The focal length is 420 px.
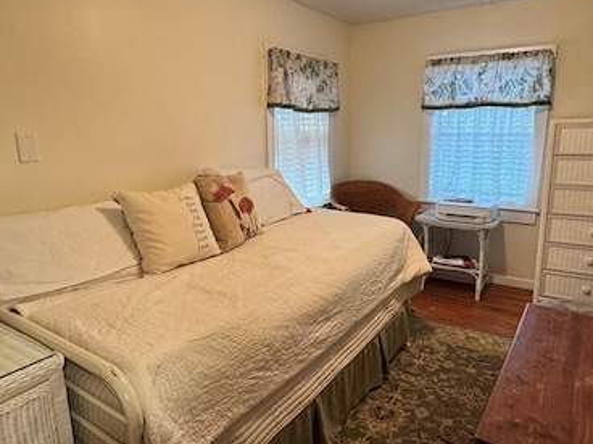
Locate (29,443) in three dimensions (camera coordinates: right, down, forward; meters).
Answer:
(-0.68, 0.57, 1.11)

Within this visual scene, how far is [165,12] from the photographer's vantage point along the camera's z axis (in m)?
2.30

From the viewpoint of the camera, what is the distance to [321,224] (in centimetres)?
263

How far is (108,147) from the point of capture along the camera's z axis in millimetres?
2131

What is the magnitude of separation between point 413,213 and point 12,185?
282cm

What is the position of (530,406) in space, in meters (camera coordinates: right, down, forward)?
(0.72, 0.56, 1.27)

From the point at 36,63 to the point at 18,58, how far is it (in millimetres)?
67

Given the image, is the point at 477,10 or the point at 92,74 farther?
the point at 477,10

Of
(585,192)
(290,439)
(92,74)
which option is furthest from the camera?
(585,192)

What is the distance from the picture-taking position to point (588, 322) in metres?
1.77

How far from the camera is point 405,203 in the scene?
146 inches

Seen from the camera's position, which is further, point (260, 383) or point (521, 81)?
point (521, 81)

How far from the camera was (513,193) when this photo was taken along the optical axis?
3422 mm

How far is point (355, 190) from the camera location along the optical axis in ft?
13.0

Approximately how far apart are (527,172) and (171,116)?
275cm

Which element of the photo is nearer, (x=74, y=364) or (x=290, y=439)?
(x=74, y=364)

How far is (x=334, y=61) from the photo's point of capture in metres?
3.72

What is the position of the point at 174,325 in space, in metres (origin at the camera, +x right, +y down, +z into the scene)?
(-0.37, 0.32, 1.30)

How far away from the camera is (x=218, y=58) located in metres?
2.65

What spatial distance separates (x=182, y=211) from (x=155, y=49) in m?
0.95

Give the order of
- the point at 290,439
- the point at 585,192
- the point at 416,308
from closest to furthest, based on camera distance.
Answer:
1. the point at 290,439
2. the point at 585,192
3. the point at 416,308

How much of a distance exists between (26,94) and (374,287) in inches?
69.3

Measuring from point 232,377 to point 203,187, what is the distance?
49.5 inches
